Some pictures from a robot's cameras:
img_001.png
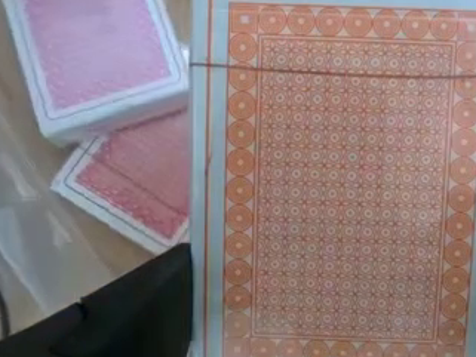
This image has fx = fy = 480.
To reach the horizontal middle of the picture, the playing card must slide left.
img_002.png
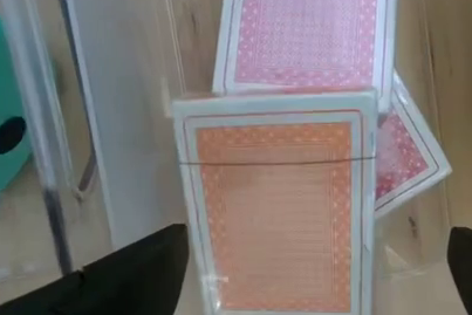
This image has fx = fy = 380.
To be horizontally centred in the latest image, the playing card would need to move left.
